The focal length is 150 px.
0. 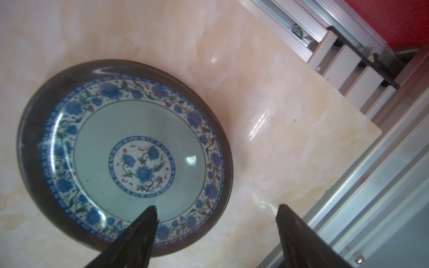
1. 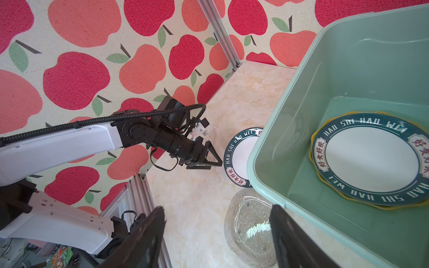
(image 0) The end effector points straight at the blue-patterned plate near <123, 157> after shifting 74 millimeters to the left and 13 millimeters up.
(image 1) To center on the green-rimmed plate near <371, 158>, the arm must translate right.
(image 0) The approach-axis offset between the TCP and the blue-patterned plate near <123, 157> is 37 millimeters.
